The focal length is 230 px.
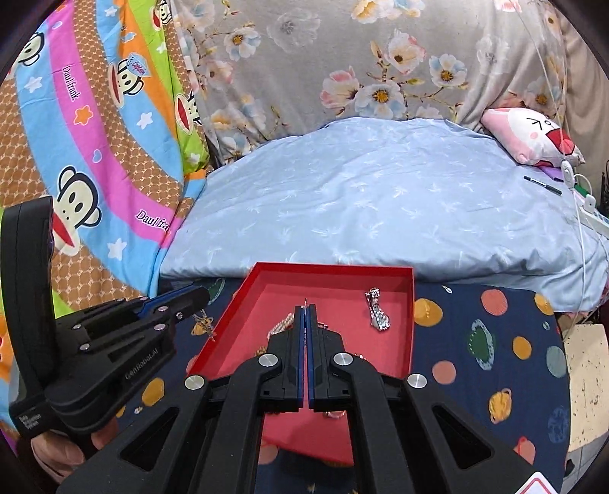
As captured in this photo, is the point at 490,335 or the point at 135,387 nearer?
the point at 135,387

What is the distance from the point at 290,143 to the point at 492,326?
960mm

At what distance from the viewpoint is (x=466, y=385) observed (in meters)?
0.189

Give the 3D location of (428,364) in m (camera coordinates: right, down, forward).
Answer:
(0.142, 0.126, 0.226)

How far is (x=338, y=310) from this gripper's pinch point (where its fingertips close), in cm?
20.4

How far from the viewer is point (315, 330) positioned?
0.325 ft

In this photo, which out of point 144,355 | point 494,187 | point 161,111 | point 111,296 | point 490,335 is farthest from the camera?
point 161,111

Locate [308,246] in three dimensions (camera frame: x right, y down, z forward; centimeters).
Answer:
(0.5, -1.6, 39.4)

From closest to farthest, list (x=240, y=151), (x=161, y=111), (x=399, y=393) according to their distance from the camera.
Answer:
(x=399, y=393)
(x=161, y=111)
(x=240, y=151)

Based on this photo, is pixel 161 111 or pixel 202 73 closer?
pixel 161 111

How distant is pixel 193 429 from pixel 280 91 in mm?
1097

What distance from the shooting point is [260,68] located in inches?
29.50

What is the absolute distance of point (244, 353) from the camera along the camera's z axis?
30.0 centimetres

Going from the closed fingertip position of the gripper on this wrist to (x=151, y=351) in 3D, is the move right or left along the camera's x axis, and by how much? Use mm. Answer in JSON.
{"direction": "left", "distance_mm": 79}

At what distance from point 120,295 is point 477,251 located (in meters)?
0.693

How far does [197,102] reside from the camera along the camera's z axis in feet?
2.563

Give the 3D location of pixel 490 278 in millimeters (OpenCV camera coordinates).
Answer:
(292, 36, 290)

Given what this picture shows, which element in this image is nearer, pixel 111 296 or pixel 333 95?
pixel 111 296

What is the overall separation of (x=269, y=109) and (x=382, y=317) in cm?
100.5

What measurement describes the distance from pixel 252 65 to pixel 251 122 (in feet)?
0.961

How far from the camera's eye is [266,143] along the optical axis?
3.275 ft

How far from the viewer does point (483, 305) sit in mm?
258

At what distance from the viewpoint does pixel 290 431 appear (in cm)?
20.5

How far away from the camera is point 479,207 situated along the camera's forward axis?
371mm

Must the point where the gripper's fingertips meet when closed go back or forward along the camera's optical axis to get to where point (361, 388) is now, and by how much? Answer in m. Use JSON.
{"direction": "back", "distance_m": 0.066}

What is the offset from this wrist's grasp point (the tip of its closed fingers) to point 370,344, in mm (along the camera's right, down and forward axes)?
(78, 74, 141)

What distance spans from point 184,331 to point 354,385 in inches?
14.98
